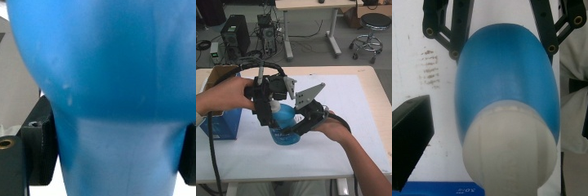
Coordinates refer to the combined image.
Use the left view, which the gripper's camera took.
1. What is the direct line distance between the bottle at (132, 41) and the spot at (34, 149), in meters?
About 0.052 meters apart.
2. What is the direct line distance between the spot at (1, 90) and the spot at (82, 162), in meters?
About 1.245 meters apart.
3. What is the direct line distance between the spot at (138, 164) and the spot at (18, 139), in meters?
About 0.040 meters apart.
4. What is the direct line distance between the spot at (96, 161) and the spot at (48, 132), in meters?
About 0.023 meters apart.
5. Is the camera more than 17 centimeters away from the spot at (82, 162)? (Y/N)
N
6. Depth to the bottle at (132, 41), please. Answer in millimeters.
The camera is 42 millimeters from the bottle at (132, 41).
